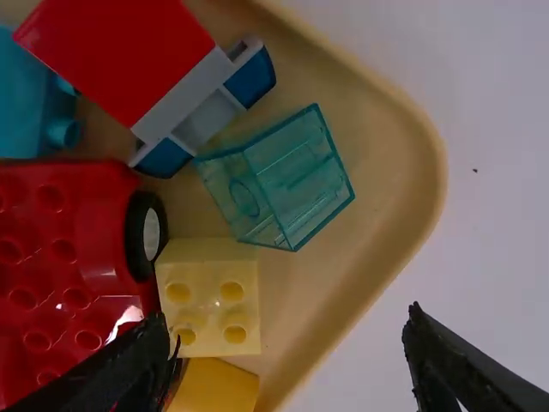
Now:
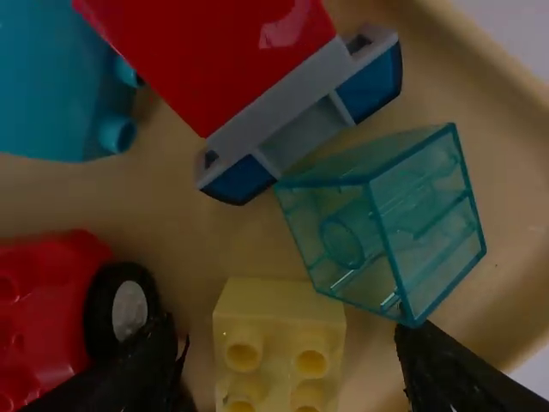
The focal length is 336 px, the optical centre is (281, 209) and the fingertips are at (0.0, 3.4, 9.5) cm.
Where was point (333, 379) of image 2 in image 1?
[252, 302]
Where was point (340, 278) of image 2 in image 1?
[254, 227]
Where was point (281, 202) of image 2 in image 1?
[201, 174]
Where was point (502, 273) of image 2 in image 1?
[379, 215]
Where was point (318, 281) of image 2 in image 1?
[237, 232]
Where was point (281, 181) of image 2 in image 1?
[197, 157]
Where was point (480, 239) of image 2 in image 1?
[348, 187]
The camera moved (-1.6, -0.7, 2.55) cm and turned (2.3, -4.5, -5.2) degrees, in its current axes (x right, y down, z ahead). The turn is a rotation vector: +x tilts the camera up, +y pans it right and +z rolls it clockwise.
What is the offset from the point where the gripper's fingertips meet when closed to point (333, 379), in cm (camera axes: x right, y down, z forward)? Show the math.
Match in image 1: (252, 302)
Lens distortion: small
Corrected for the turn = (252, 302) rotated by (-2.3, 4.5, 5.2) degrees = (269, 314)
Parallax in y = 314 - 379 = -65 px
Pixels from centre = 314 - 209 = 105 px
Depth = (focal length × move down - pixels from centre × move ahead) / parallax = (336 × (-0.7) - 105 × 2.55) / (-65) = (-235.2 - 267.75) / (-65) = -502.95 / (-65) = 7.7 cm
Right of the camera = (x - centre x) × depth / focal length = (333 - 281) × 7.7 / 336 = 1.2 cm
Down from the camera = (y - centre y) × depth / focal length = (379 - 209) × 7.7 / 336 = 3.9 cm
From the fingertips = (right, down, depth) - fingertips = (1.2, 3.9, 7.7) - (0.0, 3.4, 9.5) = (1.2, 0.5, -1.8) cm
Is that point where the fingertips would close? yes
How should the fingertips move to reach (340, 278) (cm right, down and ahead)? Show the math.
Match in image 1: (254, 227)
Lens distortion: small
Corrected for the turn = (254, 227) rotated by (-2.3, 4.5, 5.2) degrees = (278, 239)
Parallax in x = 278 - 340 = -62 px
Pixels from centre = 278 - 281 = -3 px
Depth = (focal length × move right - pixels from centre × move ahead) / parallax = (336 × (-1.6) - (-3) × 2.55) / (-62) = (-537.6 - (-7.65)) / (-62) = -529.95 / (-62) = 8.5 cm
Right of the camera = (x - centre x) × depth / focal length = (340 - 281) × 8.5 / 336 = 1.5 cm
Down from the camera = (y - centre y) × depth / focal length = (278 - 209) × 8.5 / 336 = 1.7 cm
From the fingertips = (right, down, depth) - fingertips = (1.5, 1.7, 8.5) - (0.0, 3.4, 9.5) = (1.5, -1.7, -1.0) cm
Is that point where the fingertips would close? no
